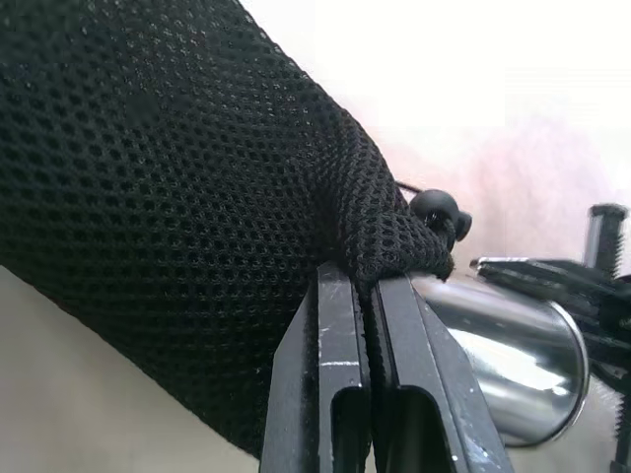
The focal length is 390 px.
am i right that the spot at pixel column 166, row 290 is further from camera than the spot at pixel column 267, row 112 No.
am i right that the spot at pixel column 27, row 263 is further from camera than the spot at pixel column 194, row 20 No.
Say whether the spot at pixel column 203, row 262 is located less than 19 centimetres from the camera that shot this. Yes.
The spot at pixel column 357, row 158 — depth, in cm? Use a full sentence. The spot at pixel column 357, row 158 appears at a camera distance of 10.1 centimetres.
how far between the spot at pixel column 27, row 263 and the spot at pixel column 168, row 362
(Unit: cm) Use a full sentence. The straight-line distance between the spot at pixel column 27, row 263 and the spot at pixel column 168, row 362 is 3.8 centimetres.
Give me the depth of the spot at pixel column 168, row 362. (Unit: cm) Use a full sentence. In camera coordinates, the spot at pixel column 168, row 362 has a depth of 8.9 centimetres.
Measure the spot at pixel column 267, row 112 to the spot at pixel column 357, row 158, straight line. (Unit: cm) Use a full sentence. Measured point to point, the spot at pixel column 267, row 112 and the spot at pixel column 357, row 158 are 3.0 centimetres apart.
